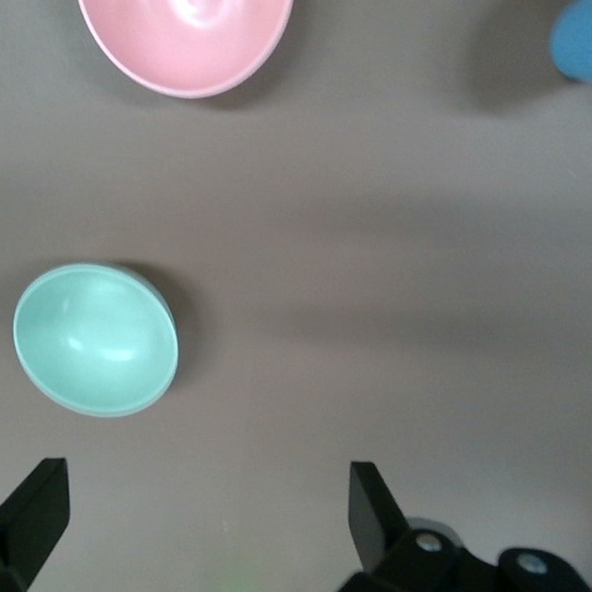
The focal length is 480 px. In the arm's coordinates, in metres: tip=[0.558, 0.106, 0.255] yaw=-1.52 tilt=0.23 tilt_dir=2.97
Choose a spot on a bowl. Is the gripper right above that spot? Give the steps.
Bowl: pixel (95, 327)
Spot straight below the gripper: (244, 263)
Error right in the image ≈ -0.139 m
Error up in the image ≈ -0.061 m
Image right, in the arm's axes = (cos(yaw), sin(yaw)) = (cos(-1.52), sin(-1.52)) = (0.051, -0.999)
Image up, in the arm's axes = (-sin(yaw), cos(yaw)) = (0.999, 0.051)
Move = error right × image right + error up × image up = -0.139 × (0.051, -0.999) + (-0.061) × (0.999, 0.051) = (-0.068, 0.136) m
New position = tip + move = (0.558, 0.106) + (-0.068, 0.136) = (0.490, 0.242) m
Length of the move = √((-0.068)² + 0.136²) = 0.152 m
Lined up (within 0.02 m)? 0.152 ≥ 0.02, so no
